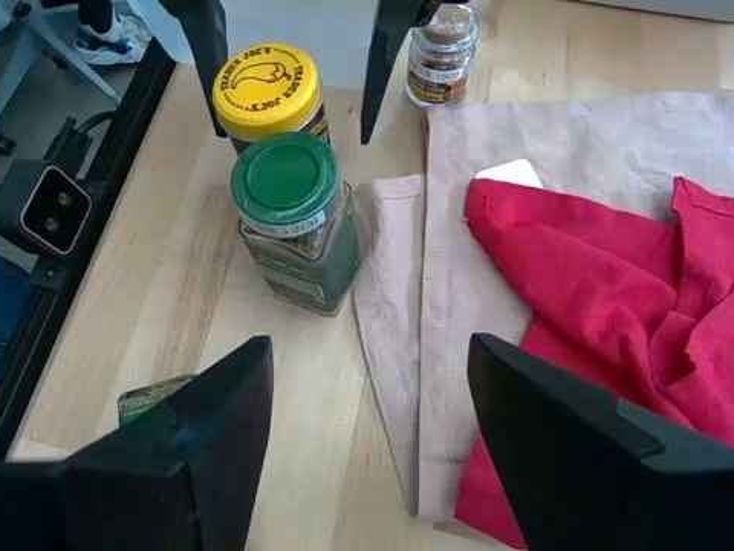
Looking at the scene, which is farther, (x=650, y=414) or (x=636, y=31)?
(x=636, y=31)

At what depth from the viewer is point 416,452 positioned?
0.836 feet

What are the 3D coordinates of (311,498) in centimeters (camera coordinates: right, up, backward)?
(-2.9, -11.4, -25.1)

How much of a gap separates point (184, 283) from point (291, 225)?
0.444 feet

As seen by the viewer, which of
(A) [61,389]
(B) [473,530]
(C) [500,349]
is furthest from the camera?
(A) [61,389]

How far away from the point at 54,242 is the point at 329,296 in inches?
6.71

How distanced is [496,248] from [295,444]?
0.504 feet

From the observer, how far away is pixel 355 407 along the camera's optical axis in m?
0.268

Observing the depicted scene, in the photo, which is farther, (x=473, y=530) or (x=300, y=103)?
(x=473, y=530)

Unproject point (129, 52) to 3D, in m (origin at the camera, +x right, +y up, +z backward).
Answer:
(-0.711, 0.666, -1.420)

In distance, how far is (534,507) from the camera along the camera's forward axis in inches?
3.28

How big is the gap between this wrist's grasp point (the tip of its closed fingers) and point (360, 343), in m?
0.173

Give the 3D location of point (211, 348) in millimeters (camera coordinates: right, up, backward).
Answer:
(-91, -43, -284)

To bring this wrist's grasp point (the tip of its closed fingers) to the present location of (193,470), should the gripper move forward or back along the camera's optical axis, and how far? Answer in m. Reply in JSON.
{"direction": "back", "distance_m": 0.053}

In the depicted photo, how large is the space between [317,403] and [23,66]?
5.389ft

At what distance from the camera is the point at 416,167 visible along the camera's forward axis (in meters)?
0.326

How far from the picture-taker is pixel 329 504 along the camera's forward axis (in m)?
0.249

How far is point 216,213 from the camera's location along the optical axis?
1.048ft

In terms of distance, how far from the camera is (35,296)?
0.294 m

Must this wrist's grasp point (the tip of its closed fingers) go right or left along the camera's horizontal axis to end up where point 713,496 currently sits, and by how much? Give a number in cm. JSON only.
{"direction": "right", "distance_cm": 3.3}

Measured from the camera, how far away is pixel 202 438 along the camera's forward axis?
0.200 feet

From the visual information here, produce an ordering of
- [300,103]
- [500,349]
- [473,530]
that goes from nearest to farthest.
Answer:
[500,349] → [300,103] → [473,530]

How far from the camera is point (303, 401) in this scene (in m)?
0.270

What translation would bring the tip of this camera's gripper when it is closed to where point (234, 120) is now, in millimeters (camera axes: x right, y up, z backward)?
(-58, 86, -101)

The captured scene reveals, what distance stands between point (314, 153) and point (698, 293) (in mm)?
203

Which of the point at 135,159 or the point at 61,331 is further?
the point at 135,159

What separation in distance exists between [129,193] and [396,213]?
18.4 cm
